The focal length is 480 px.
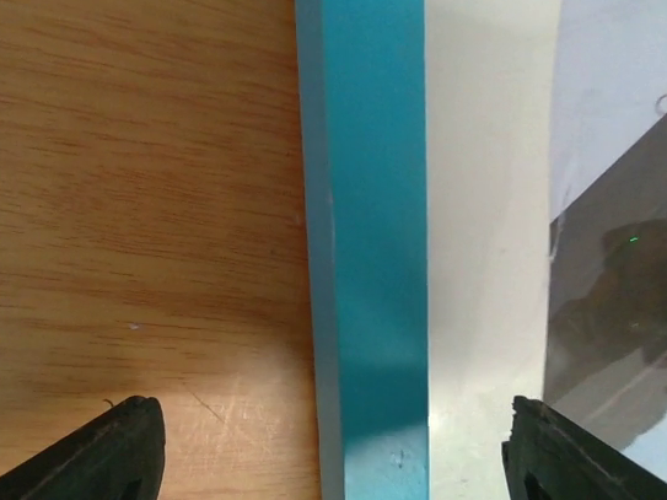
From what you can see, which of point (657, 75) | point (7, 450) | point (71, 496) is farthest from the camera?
point (657, 75)

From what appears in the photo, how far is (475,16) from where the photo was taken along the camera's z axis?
0.373ft

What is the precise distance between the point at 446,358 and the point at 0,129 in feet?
0.372

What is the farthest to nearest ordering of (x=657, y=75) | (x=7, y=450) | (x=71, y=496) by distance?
(x=657, y=75) → (x=7, y=450) → (x=71, y=496)

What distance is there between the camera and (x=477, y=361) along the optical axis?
0.429ft

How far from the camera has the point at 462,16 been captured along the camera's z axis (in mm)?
113

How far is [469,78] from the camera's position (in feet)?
0.381

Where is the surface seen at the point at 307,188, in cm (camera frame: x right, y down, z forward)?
(-0.6, -1.3, 10.6)

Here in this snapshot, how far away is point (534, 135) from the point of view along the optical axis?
0.403 ft

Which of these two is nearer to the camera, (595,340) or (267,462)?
(267,462)

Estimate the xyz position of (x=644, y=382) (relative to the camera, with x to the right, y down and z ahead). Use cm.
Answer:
(9.9, 4.2, 15.1)

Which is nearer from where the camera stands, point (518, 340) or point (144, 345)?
point (144, 345)

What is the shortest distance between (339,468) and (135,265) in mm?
62

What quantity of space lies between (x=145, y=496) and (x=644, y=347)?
5.74 inches

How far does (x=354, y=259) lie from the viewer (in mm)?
91

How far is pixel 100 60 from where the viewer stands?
0.094 metres

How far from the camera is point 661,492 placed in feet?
0.198

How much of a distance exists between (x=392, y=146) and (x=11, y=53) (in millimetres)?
74

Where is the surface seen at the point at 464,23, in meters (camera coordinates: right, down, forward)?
(0.031, -0.053, 0.114)

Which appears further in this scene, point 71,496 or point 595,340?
point 595,340

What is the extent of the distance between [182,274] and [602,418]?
0.438ft

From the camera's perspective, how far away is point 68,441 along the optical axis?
0.073 metres
